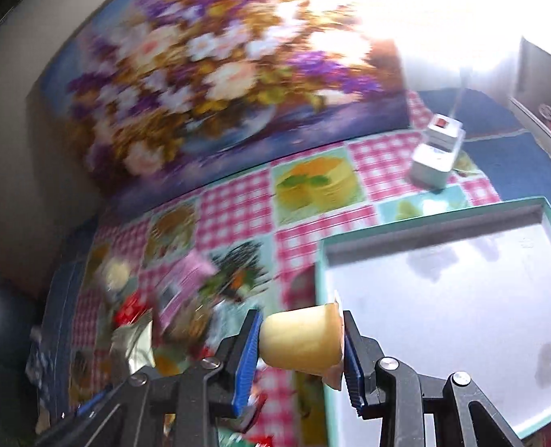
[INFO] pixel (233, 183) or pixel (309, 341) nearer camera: Pixel (309, 341).
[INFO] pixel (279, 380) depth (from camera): 0.20 m.
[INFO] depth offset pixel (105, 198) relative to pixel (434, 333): 0.27 m.
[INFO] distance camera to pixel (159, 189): 0.43 m.
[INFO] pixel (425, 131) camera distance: 0.32 m.
